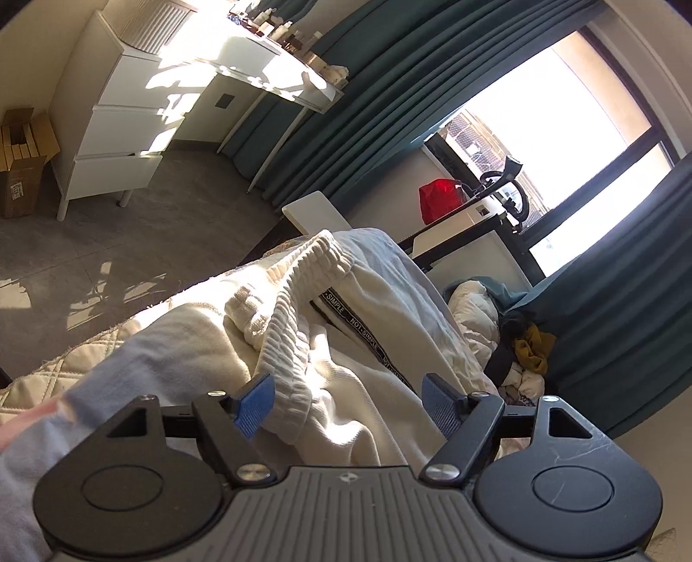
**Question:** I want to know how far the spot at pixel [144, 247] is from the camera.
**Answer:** 1.04m

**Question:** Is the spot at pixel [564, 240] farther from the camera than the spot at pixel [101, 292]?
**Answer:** yes

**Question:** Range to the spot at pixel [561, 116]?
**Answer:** 1.38m

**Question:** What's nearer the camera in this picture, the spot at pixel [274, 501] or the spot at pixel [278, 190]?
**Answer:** the spot at pixel [274, 501]

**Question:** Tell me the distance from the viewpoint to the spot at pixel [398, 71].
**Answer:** 1.42m

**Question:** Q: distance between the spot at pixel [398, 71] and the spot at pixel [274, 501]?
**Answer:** 1.90m

